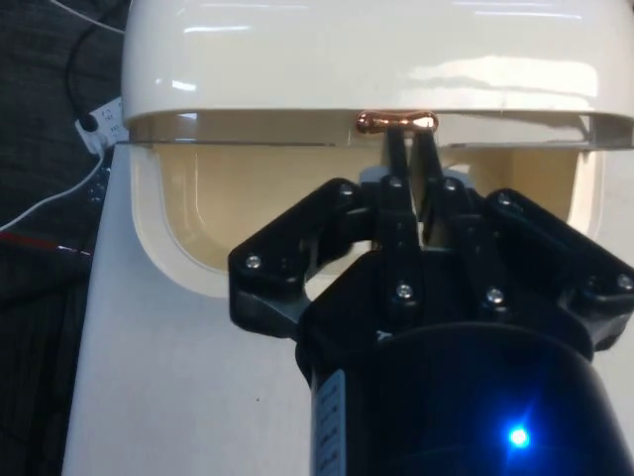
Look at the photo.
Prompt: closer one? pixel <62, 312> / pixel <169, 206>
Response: pixel <169, 206>

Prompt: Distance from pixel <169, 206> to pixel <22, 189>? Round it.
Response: about 1.1 meters

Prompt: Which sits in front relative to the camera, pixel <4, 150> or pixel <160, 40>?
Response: pixel <160, 40>

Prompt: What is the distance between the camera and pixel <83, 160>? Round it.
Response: about 1.4 meters

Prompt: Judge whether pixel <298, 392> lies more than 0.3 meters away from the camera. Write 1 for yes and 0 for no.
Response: 1

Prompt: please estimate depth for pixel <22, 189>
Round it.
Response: about 1.4 meters

